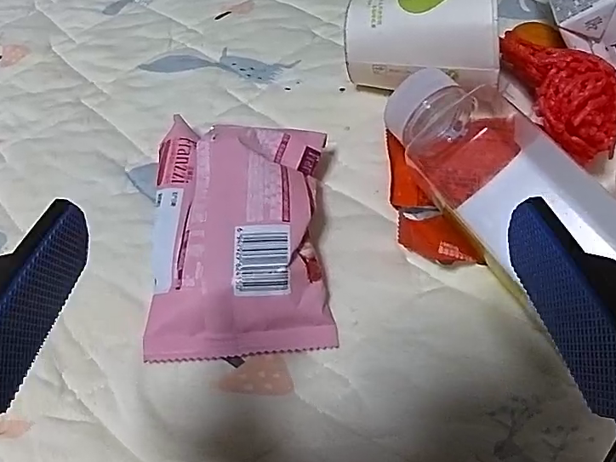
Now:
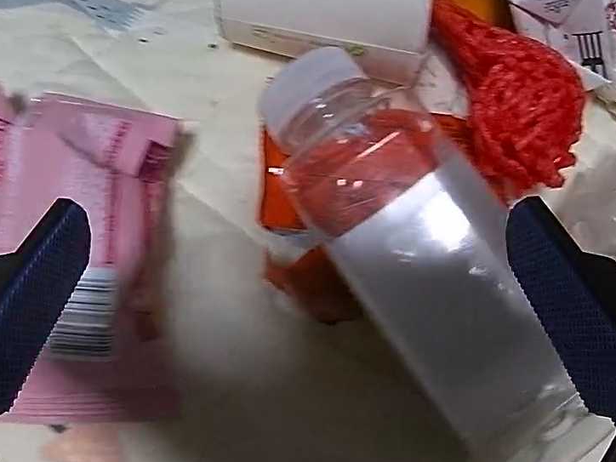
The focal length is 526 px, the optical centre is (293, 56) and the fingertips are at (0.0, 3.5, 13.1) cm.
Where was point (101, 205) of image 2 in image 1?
[277, 184]
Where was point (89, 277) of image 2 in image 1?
[269, 231]
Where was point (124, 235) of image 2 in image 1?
[294, 206]
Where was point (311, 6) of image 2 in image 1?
[415, 45]
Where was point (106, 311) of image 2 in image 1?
[284, 255]
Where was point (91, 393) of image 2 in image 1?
[266, 328]
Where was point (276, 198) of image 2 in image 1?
[403, 185]
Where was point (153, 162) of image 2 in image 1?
[309, 163]
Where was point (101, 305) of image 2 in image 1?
[281, 249]
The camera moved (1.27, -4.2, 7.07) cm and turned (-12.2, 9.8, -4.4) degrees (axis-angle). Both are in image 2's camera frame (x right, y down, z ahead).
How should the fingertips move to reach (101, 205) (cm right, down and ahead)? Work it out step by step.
Match in image 1: (277, 184)
Lens distortion: noticeable, but triangulation still works here
Corrected for the turn = (277, 184) rotated by (12.2, -9.8, 4.4) degrees = (182, 66)
Shift in y = 66 - 205 = -139 px
Pixels from centre = 66 - 56 = 10 px
Depth = (focal length · move down - pixels from centre · move ahead) / shift = (526 · (-4.2) - 10 · 7.07) / (-139) = (-2209.2 - 70.7) / (-139) = -2279.9 / (-139) = 16.4 cm
Right of the camera ≈ -6.5 cm
Down from the camera ≈ 5.0 cm
From the fingertips = (right, down, depth) - fingertips = (-6.5, 5.0, 16.4) - (0.0, 3.5, 13.1) = (-6.5, 1.5, 3.3) cm
Between the fingers? no
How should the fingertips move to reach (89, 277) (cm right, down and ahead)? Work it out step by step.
Match in image 1: (269, 231)
Lens distortion: too large to triangulate
Depth by eye ≈ 13.9 cm
Right of the camera ≈ -6.1 cm
Down from the camera ≈ 6.6 cm
From the fingertips = (right, down, depth) - fingertips = (-6.1, 6.6, 13.9) - (0.0, 3.5, 13.1) = (-6.1, 3.1, 0.8) cm
Between the fingers? no
